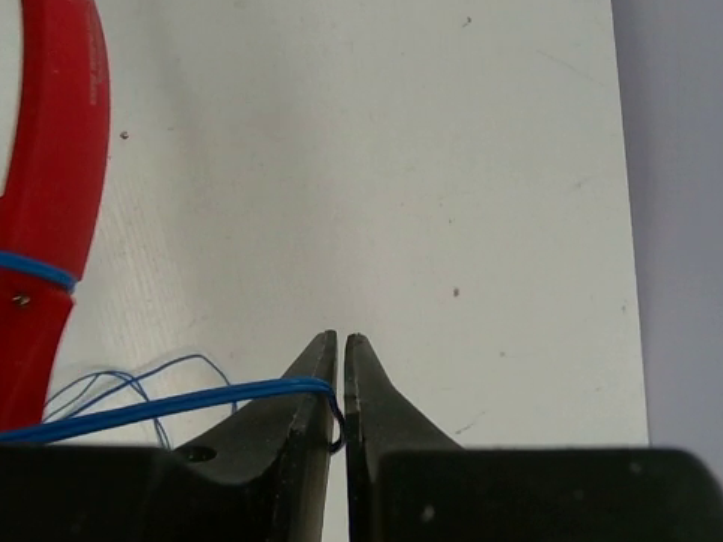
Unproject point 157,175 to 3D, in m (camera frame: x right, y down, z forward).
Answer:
(-0.119, -0.055, 0.343)

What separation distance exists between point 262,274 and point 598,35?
1.208ft

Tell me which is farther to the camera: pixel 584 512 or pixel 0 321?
pixel 0 321

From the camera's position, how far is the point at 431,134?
0.43 meters

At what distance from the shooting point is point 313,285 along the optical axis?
0.40 m

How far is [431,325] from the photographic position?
0.45 meters

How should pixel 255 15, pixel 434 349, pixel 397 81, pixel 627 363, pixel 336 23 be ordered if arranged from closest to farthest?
pixel 255 15
pixel 336 23
pixel 397 81
pixel 434 349
pixel 627 363

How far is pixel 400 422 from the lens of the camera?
0.09 meters

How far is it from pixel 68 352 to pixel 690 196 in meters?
0.50

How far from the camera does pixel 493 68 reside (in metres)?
0.46

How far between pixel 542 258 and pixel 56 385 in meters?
0.37

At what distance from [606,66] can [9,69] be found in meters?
0.46

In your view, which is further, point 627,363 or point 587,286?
point 627,363

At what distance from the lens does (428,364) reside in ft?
1.46

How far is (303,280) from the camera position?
391 millimetres

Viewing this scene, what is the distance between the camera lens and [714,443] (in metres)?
0.54

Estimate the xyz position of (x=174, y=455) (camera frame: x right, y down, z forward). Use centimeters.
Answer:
(-1.1, 1.1, 3.5)
